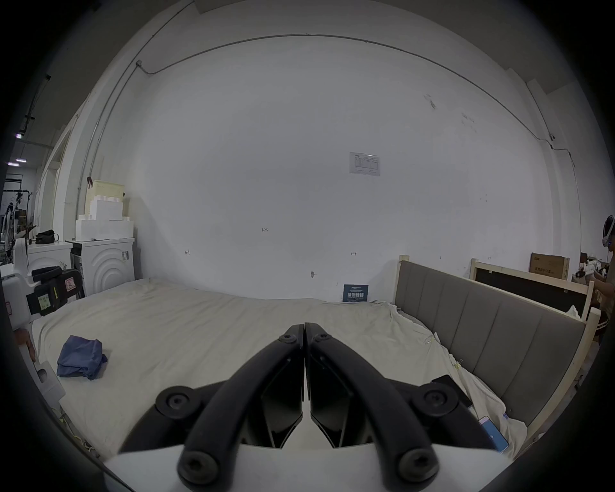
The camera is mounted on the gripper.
Measure how far the surface at 290,146 and the surface at 431,353 are from each other. Round it.
143 centimetres.
Could you estimate how far the surface at 403,369 is from the camera? Round it.
47 centimetres.
Under 300 centimetres from the camera, the surface at 258,230?
Yes.
What's the depth of the surface at 278,157 in this frame? Round it.
117 centimetres.
Give the depth of the surface at 191,227 relative to the camera. Round it.
121 centimetres.
With the surface at 431,353 as zero, what's the depth of the surface at 463,223? Round it.
66 centimetres.
How far is the surface at 258,230 to the surface at 403,369? Round it.
112 centimetres.
Estimate depth: the surface at 290,146. Round it.
116 centimetres.
